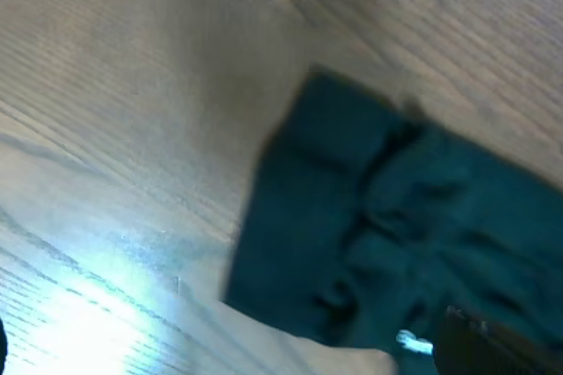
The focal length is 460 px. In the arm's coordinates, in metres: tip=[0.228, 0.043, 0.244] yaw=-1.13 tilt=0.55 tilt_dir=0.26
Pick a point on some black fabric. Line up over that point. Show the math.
Black fabric: at (402, 227)
Where the gripper would land: (181, 239)
Gap right in the image ≈ 0.175 m
Gap up in the image ≈ 0.010 m
Image right, in the arm's axes = (cos(yaw), sin(yaw)) = (cos(-1.13), sin(-1.13)) = (0.427, -0.904)
Image up, in the arm's axes = (-sin(yaw), cos(yaw)) = (0.904, 0.427)
Move = gap right × image right + gap up × image up = 0.175 × (0.427, -0.904) + 0.010 × (0.904, 0.427) = (0.084, -0.154) m
New position = tip + move = (0.228, 0.043) + (0.084, -0.154) = (0.312, -0.111) m
Distance to move = √(0.084² + (-0.154)²) = 0.175 m
Lined up before the move (within 0.02 m)? 0.175 ≥ 0.02, so no
